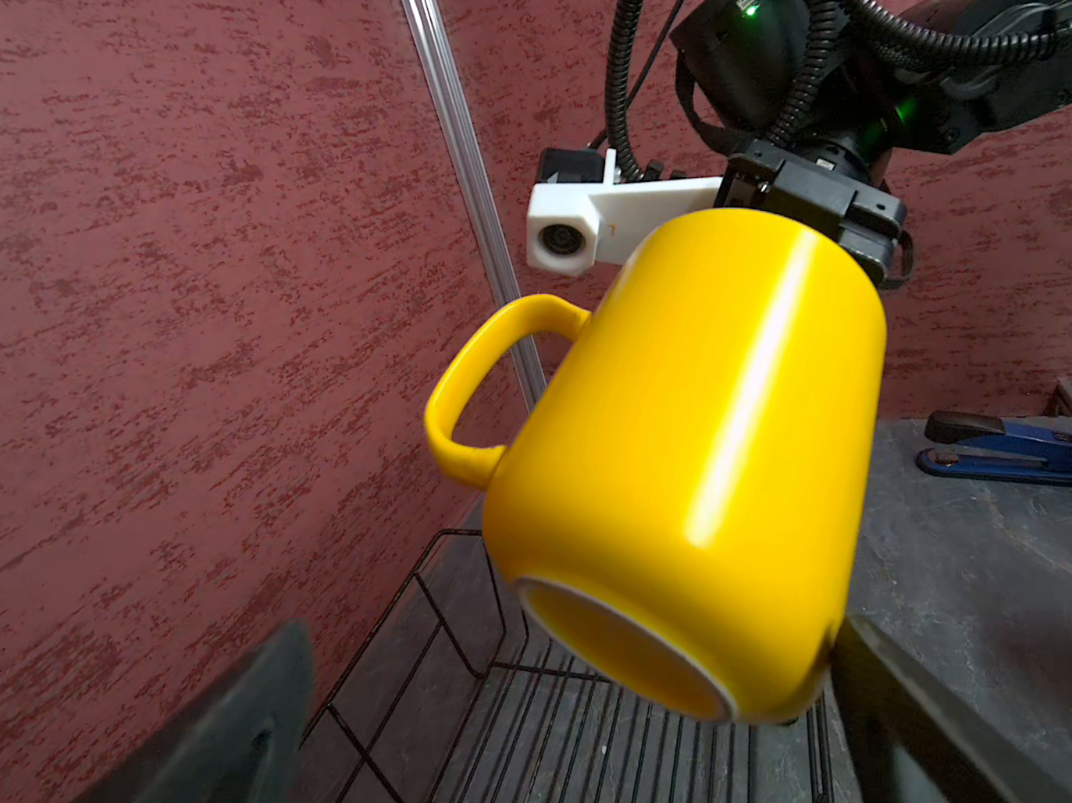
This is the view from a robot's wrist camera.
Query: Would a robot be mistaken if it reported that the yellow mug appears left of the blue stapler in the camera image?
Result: no
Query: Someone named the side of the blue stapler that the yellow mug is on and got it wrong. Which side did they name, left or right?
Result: right
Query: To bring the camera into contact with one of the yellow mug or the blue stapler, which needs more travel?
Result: the blue stapler
